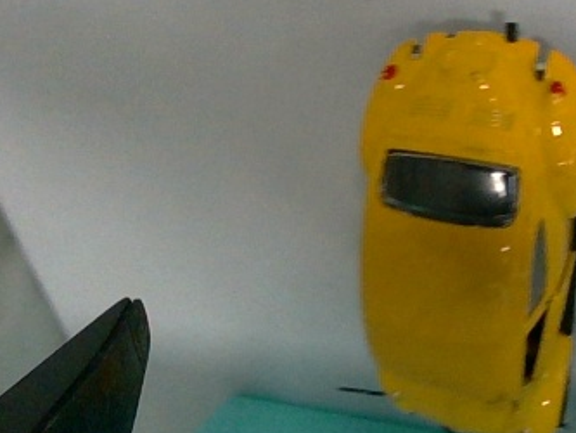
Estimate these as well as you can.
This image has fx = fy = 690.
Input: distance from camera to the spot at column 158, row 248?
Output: approximately 24.8 cm
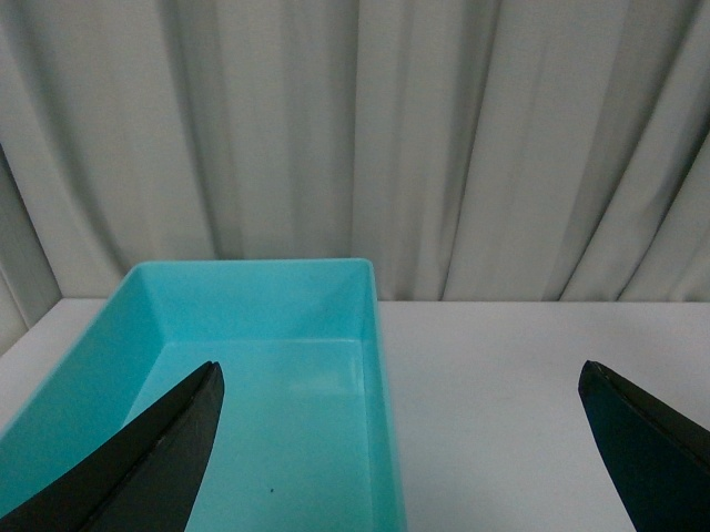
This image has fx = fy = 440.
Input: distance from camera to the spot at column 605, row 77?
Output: approximately 40.8 cm
